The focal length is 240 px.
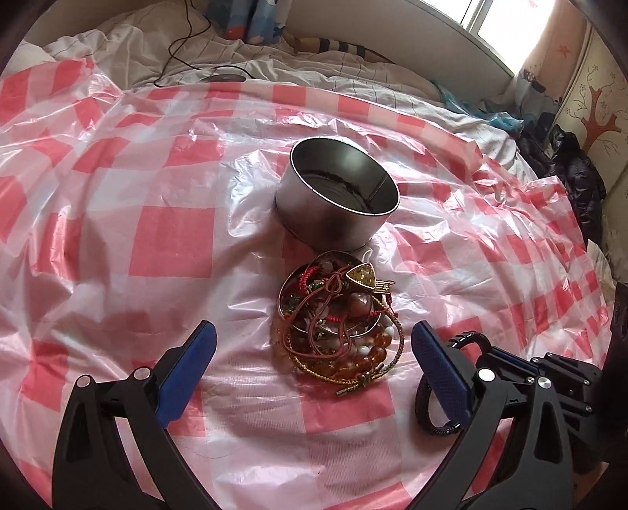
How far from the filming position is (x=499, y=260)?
0.746 feet

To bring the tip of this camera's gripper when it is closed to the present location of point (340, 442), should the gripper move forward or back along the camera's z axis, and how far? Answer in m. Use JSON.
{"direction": "back", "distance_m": 0.022}

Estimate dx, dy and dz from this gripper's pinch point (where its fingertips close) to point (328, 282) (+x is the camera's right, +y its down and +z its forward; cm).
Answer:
(1.0, -1.8, 1.8)

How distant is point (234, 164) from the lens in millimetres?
204

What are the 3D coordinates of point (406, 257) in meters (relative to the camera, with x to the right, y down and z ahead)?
(0.088, 0.002, 0.216)

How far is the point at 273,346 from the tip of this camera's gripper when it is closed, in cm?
3.1

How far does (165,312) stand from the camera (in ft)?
0.406

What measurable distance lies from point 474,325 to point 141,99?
0.538 meters

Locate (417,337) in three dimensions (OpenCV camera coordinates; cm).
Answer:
(5.1, 3.9, 10.4)

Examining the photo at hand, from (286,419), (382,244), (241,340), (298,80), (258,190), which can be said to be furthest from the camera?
(298,80)

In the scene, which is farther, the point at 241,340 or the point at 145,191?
the point at 145,191

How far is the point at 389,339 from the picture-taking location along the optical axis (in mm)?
152

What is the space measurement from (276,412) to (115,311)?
112 millimetres

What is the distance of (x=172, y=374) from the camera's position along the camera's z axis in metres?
0.067

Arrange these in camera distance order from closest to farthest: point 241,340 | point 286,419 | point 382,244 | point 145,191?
point 286,419, point 241,340, point 145,191, point 382,244

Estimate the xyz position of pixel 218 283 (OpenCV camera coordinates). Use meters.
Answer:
(-0.060, 0.018, 0.148)

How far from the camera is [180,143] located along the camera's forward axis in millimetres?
201

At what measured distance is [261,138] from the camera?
0.829 ft

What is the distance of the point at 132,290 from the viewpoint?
11.7cm

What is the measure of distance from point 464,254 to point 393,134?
245mm

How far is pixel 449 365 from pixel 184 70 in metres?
0.653

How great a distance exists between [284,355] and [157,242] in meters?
0.110

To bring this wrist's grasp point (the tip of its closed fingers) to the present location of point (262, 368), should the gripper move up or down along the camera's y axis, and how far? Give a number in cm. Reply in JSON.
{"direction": "down", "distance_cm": 3.0}

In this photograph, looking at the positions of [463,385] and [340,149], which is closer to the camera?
[463,385]

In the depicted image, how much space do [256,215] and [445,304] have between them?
176mm

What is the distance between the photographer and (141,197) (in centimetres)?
14.8

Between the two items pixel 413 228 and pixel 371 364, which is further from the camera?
pixel 413 228
